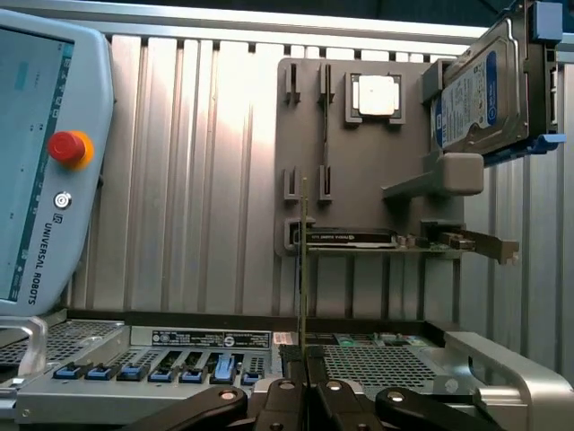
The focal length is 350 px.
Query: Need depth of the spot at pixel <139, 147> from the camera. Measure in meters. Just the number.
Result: 0.382
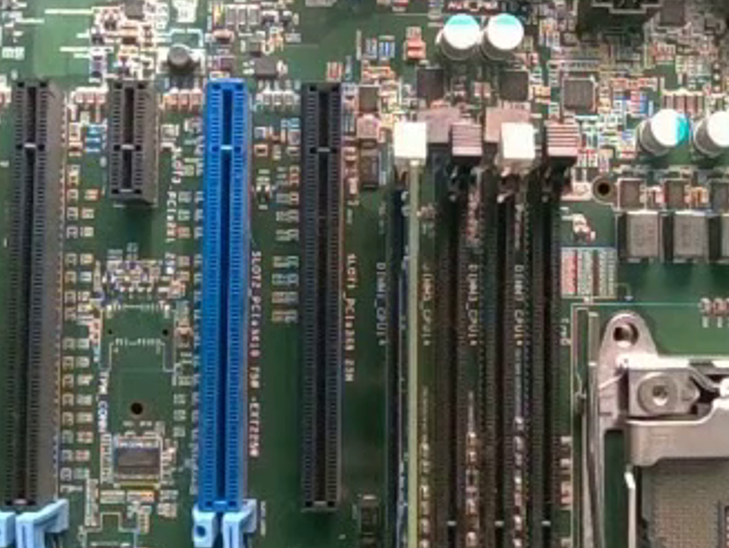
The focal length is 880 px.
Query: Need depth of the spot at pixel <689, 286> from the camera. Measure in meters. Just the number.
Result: 0.198
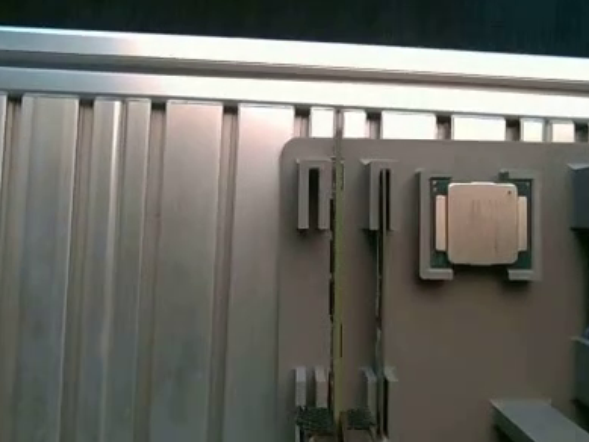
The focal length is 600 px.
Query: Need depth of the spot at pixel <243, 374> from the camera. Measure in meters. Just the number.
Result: 0.327
